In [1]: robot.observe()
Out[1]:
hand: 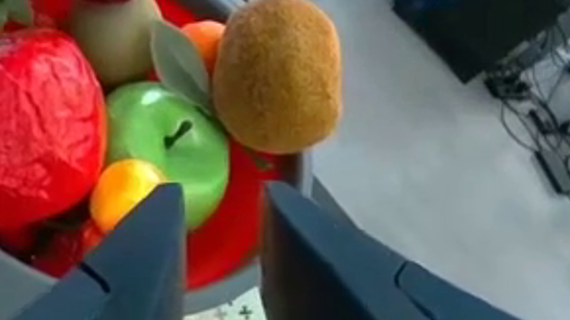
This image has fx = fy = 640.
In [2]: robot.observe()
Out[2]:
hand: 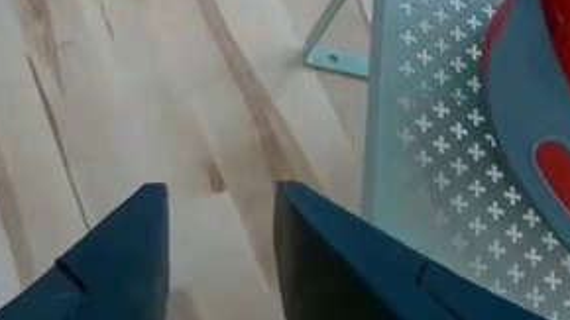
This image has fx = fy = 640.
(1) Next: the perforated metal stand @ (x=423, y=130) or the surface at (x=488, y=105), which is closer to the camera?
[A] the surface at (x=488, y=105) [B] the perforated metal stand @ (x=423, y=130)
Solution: A
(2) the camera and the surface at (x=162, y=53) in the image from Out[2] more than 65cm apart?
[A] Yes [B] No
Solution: B
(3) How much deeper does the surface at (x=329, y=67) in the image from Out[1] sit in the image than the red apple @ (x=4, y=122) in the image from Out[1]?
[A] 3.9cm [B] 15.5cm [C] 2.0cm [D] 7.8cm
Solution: D
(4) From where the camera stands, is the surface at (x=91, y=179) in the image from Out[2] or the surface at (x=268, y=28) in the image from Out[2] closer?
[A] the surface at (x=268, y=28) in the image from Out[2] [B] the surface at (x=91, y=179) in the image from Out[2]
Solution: B
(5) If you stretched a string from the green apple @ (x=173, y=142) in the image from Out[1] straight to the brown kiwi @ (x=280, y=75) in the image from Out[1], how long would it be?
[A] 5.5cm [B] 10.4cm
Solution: A
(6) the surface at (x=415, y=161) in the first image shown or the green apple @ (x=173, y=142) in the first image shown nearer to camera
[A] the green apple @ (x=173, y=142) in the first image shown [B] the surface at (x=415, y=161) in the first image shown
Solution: A
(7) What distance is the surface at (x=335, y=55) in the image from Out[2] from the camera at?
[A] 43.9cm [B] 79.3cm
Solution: A
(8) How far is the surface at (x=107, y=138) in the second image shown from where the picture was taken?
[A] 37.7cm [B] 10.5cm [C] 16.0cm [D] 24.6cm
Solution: A
